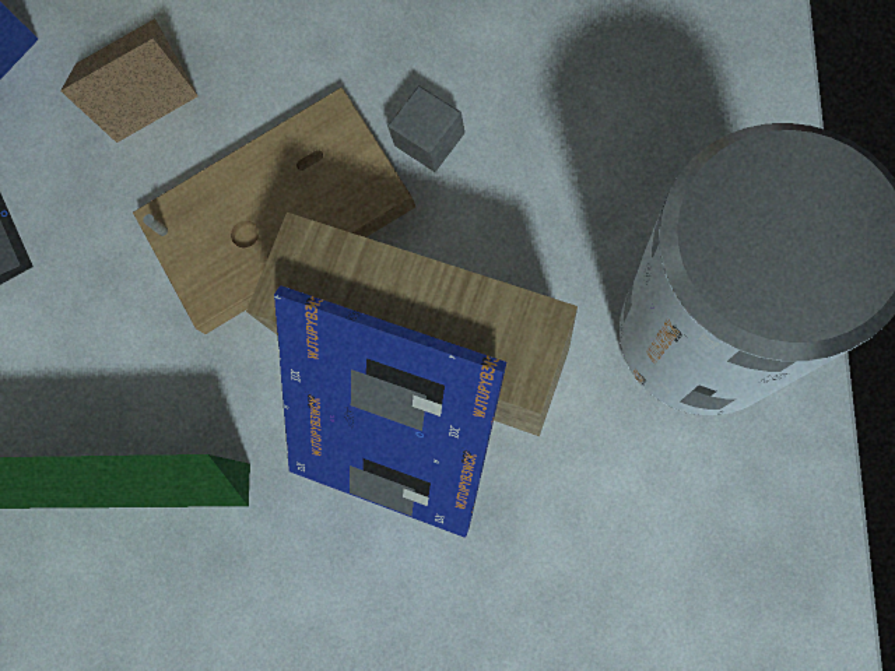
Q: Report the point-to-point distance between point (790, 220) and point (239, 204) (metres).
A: 0.22 m
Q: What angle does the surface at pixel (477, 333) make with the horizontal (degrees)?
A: 0°
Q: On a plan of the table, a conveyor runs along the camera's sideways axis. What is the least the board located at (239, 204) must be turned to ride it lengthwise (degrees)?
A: 31°
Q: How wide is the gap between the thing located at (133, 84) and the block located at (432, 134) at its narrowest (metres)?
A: 0.09 m
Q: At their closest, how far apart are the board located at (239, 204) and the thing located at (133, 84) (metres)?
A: 0.04 m
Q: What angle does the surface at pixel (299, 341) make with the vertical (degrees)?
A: 31°
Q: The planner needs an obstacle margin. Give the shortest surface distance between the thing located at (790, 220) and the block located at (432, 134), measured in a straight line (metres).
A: 0.10 m
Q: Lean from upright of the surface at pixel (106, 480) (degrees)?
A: 20°
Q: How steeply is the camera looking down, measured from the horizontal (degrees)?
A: 77°
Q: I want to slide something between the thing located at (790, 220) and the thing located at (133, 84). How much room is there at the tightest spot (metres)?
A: 0.21 m
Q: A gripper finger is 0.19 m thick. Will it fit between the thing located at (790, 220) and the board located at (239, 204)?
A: no
